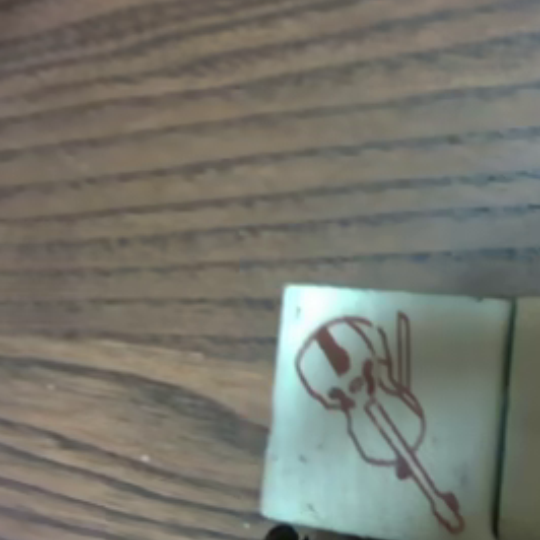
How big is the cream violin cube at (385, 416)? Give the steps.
True size ~ 3.0 cm
Endpoints: (377, 538), (395, 293)
Size in pixels = sqrt((395 - 377)**2 + (538 - 293)**2) = 246 px
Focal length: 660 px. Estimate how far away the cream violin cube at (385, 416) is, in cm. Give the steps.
Distance = focal length * true size / size in pixels = 660 * 3.0 / 246 = 8.0 cm
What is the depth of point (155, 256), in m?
0.13
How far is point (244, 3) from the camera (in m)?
0.13
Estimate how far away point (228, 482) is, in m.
0.12
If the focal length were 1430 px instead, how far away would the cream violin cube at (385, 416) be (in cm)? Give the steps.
Distance = focal length * true size / size in pixels = 1430 * 3.0 / 246 = 17.4 cm
